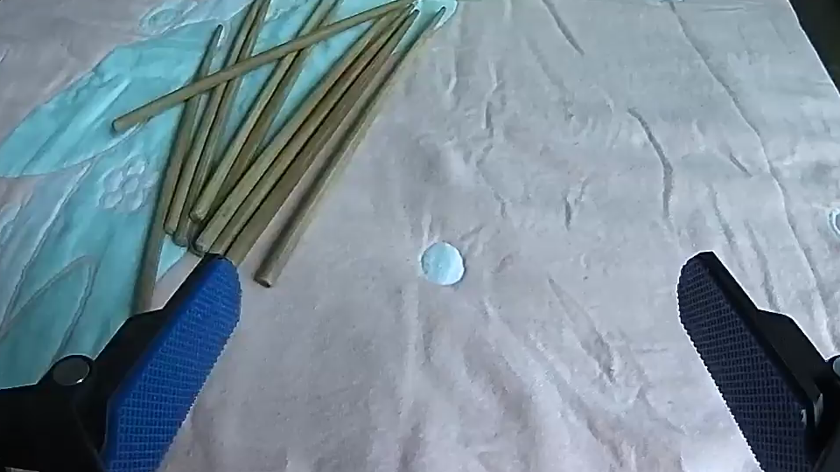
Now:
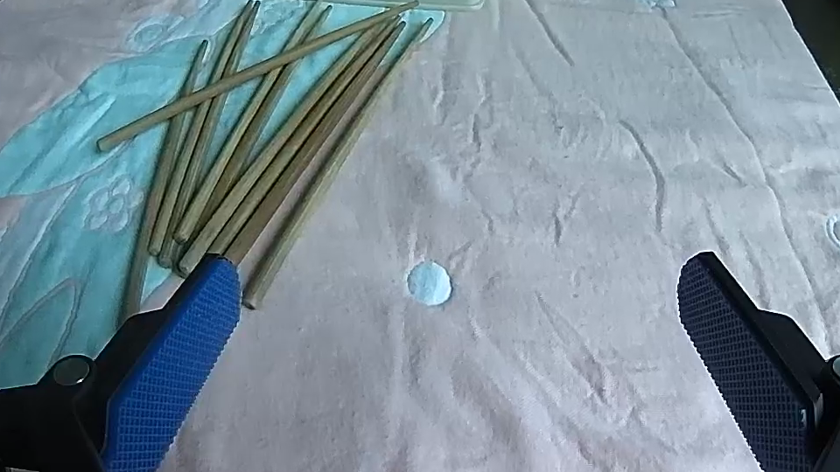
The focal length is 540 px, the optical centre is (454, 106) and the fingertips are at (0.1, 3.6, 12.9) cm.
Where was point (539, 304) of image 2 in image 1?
[550, 286]
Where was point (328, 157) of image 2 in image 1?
[343, 140]
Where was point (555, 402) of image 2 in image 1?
[565, 381]
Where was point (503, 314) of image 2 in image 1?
[515, 294]
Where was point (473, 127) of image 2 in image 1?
[486, 113]
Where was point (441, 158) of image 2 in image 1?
[454, 143]
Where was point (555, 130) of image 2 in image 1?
[565, 118]
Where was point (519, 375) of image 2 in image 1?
[530, 354]
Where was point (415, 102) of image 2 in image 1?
[428, 88]
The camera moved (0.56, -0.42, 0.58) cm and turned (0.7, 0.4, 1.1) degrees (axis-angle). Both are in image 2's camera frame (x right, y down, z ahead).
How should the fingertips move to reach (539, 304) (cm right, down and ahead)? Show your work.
Match in image 1: (550, 286)
Lens distortion: too large to triangulate
Depth ≈ 21.5 cm
Right of the camera ≈ 3.6 cm
Down from the camera ≈ 8.4 cm
From the fingertips = (right, down, depth) - fingertips = (3.6, 8.4, 21.5) - (0.1, 3.6, 12.9) = (3.5, 4.8, 8.6) cm
Between the fingers? no
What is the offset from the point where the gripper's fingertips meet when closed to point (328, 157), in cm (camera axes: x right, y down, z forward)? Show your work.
Match in image 1: (343, 140)
Lens distortion: too large to triangulate
Depth ≈ 27.8 cm
Right of the camera = (x - centre x) × depth / focal length = (328 - 454) × 27.8 / 540 = -6.5 cm
Down from the camera = (y - centre y) × depth / focal length = (157 - 106) × 27.8 / 540 = 2.6 cm
From the fingertips = (right, down, depth) - fingertips = (-6.5, 2.6, 27.8) - (0.1, 3.6, 12.9) = (-6.6, -1.0, 14.9) cm
Between the fingers? no
